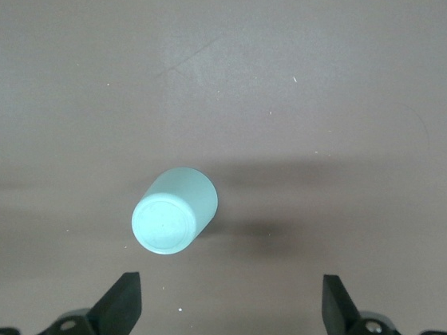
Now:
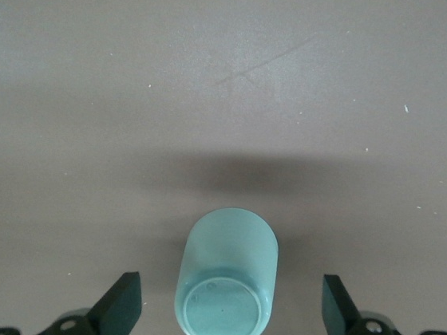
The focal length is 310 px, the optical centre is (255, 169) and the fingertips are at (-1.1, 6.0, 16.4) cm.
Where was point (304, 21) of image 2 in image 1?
[211, 24]
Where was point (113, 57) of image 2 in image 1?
[79, 67]
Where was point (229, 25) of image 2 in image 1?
[158, 34]
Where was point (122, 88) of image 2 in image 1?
[88, 88]
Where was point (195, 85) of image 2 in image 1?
[140, 80]
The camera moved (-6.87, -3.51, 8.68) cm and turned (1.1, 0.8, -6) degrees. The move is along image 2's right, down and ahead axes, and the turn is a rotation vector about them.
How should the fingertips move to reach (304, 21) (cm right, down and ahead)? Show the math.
Same point in image 1: (211, 24)
Lens distortion: small
Without the rotation = (211, 24) rotated by (-1.1, -0.8, 6) degrees = (222, 27)
Parallax in x = 222 − 304 = -82 px
Pixels from centre = 222 − 255 = -33 px
Depth = (focal length × move right − pixels from centre × move ahead) / parallax = (310 × (-6.87) − (-33) × 8.68) / (-82) = (-2129.7 − (-286.44)) / (-82) = -1843.26 / (-82) = 22.5 cm
Right of the camera = (x − centre x) × depth / focal length = (304 − 255) × 22.5 / 310 = 3.6 cm
Down from the camera = (y − centre y) × depth / focal length = (21 − 169) × 22.5 / 310 = -10.7 cm
From the fingertips = (right, down, depth) − fingertips = (3.6, -10.7, 22.5) − (-1.1, 6.0, 16.4) = (4.7, -16.7, 6.1) cm
Between the fingers? no
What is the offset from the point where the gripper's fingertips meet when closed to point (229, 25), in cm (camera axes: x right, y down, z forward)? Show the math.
Same point in image 1: (158, 34)
Lens distortion: small
Without the rotation = (158, 34) rotated by (-1.1, -0.8, 6) degrees = (168, 31)
Parallax in x = 168 − 229 = -61 px
Pixels from centre = 168 − 255 = -87 px
Depth = (focal length × move right − pixels from centre × move ahead) / parallax = (310 × (-6.87) − (-87) × 8.68) / (-61) = (-2129.7 − (-755.16)) / (-61) = -1374.54 / (-61) = 22.5 cm
Right of the camera = (x − centre x) × depth / focal length = (229 − 255) × 22.5 / 310 = -1.9 cm
Down from the camera = (y − centre y) × depth / focal length = (25 − 169) × 22.5 / 310 = -10.5 cm
From the fingertips = (right, down, depth) − fingertips = (-1.9, -10.5, 22.5) − (-1.1, 6.0, 16.4) = (-0.8, -16.5, 6.1) cm
Between the fingers? no
